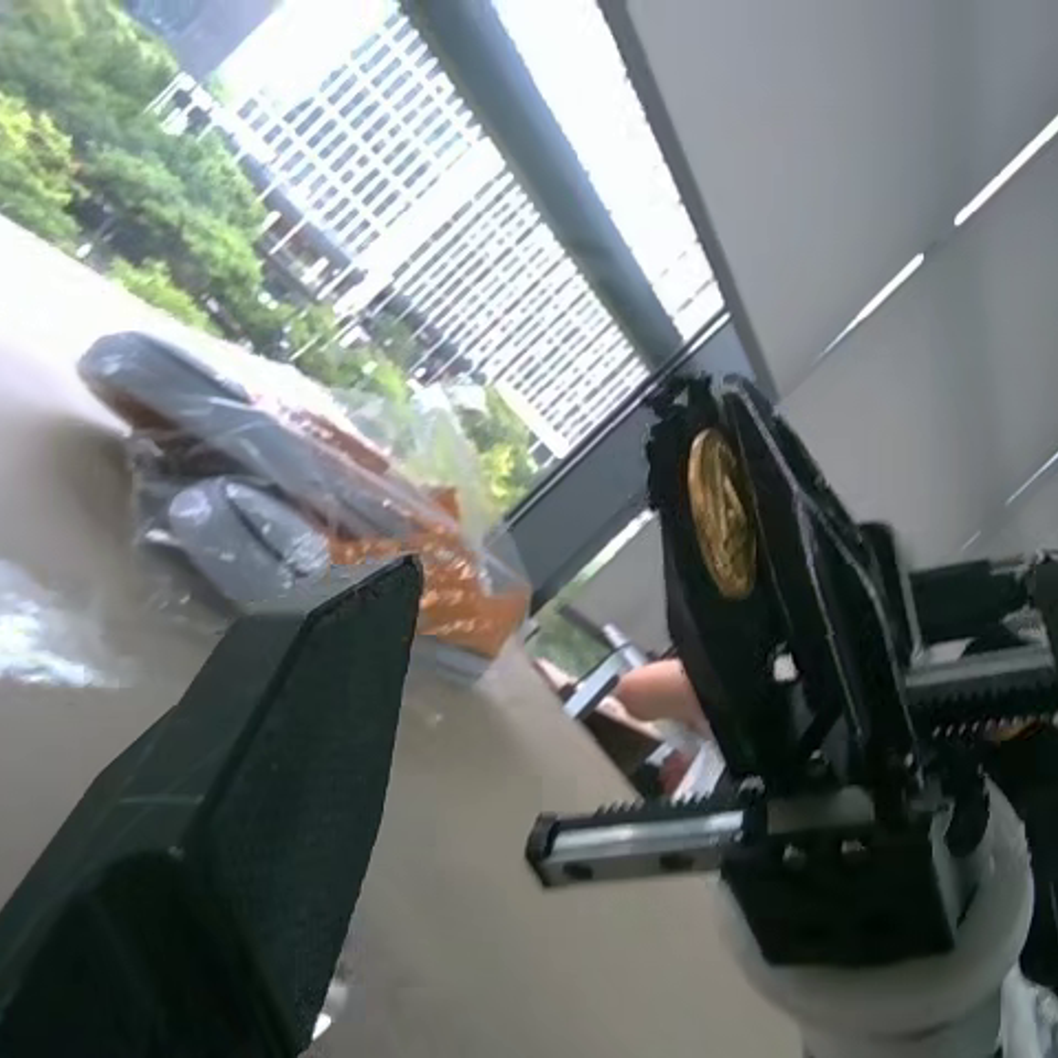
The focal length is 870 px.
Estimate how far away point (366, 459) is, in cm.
51.3
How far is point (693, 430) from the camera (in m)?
0.123
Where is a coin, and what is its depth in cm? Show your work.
Position in the image: (715, 510)
Opposite edges: (702, 431), (739, 597)
Size in the image = √((739 - 702)² + (597 - 431)²) = 170 px
Actual size ≈ 2.7 cm
Distance from the camera = focal length · actual size / size in the image = 870 · 2.7 / 170 = 13.8 cm
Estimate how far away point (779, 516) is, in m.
0.130
